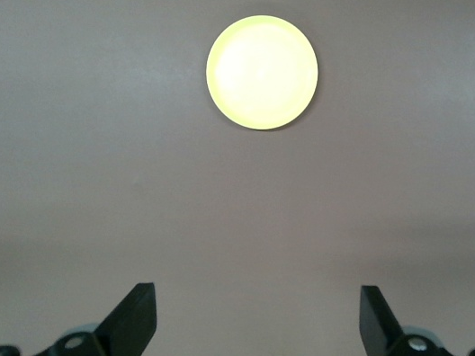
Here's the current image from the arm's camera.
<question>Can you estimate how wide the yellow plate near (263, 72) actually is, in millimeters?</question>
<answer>Looks like 186 mm.</answer>
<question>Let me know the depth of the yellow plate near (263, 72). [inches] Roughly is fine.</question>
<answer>Its depth is about 23 in.</answer>
